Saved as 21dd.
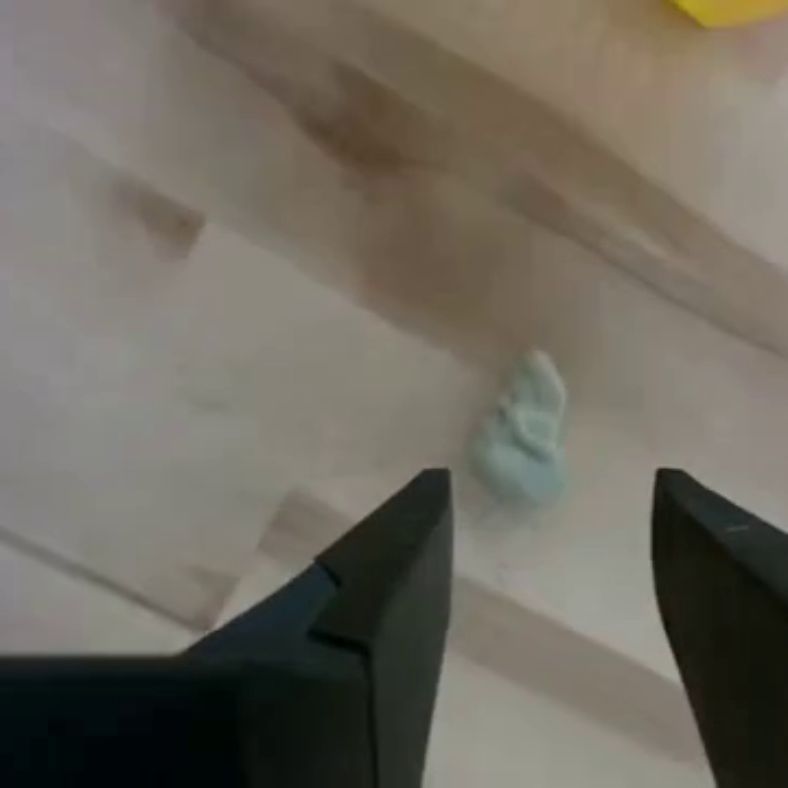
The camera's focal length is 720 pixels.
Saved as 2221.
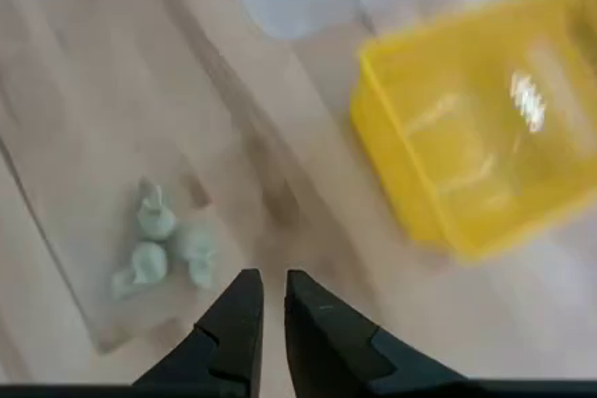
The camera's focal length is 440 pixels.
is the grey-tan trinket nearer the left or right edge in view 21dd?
Right.

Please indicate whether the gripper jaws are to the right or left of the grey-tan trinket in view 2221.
Right.

